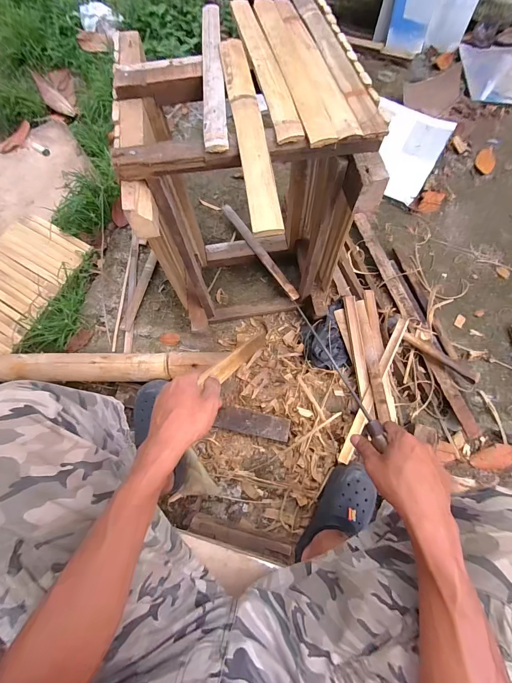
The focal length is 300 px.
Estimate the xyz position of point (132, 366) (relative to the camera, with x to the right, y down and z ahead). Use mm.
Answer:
(-308, 62, 756)

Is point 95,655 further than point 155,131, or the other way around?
point 155,131

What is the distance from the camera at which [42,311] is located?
848 mm

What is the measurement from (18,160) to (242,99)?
112.1 cm

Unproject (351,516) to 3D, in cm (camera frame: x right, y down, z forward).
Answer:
(20.8, 38.2, 66.5)

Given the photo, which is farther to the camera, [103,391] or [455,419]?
[103,391]

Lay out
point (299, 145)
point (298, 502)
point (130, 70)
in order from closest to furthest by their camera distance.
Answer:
point (299, 145) < point (130, 70) < point (298, 502)

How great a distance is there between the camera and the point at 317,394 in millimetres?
805

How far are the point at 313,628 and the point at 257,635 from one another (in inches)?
2.71

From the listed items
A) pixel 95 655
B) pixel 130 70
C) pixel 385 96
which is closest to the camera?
pixel 95 655

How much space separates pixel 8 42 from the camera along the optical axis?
126.1 centimetres

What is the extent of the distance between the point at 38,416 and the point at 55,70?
1.61 meters

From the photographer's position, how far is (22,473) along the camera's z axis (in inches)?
12.74

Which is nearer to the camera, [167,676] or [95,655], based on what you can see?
[95,655]

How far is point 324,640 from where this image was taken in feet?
1.17

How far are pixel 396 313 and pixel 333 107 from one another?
55.5 cm

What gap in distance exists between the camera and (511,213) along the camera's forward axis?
98.2 centimetres

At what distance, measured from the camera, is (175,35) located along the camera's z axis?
1180 mm

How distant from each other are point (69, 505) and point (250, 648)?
10.39 inches

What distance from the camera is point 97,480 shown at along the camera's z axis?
0.38 m

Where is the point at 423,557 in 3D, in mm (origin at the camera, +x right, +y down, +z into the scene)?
(165, 213, 300)

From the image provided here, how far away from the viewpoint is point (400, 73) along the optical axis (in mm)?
1181

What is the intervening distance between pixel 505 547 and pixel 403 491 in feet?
0.40
